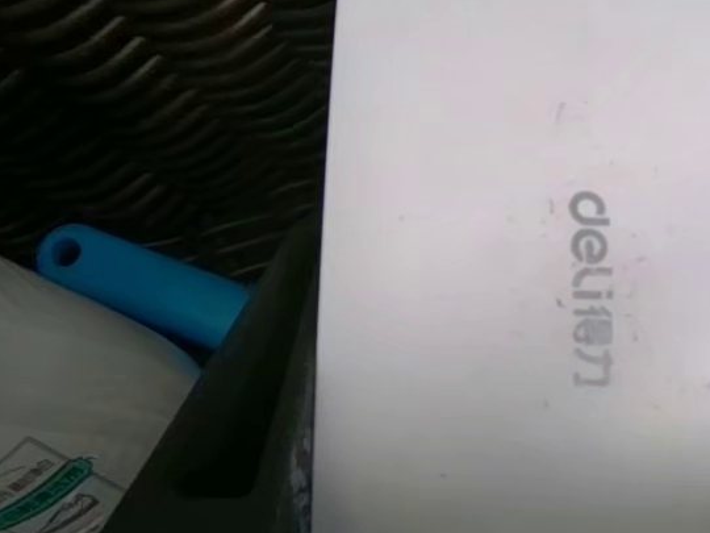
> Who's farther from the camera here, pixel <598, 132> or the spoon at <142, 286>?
the spoon at <142, 286>
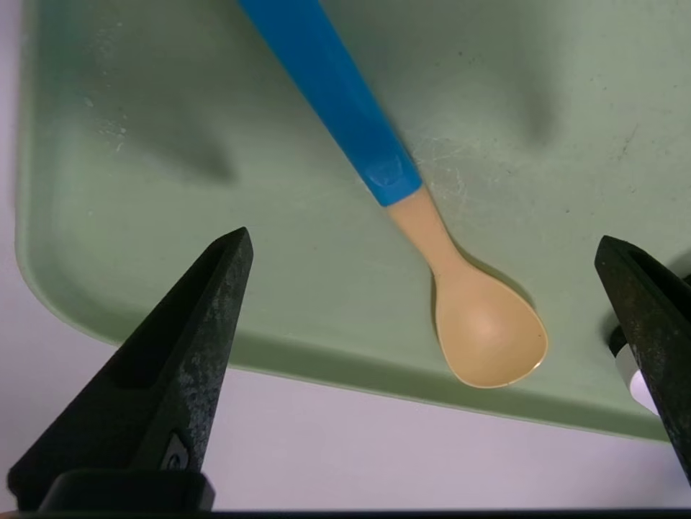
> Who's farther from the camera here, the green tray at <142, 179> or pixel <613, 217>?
pixel <613, 217>
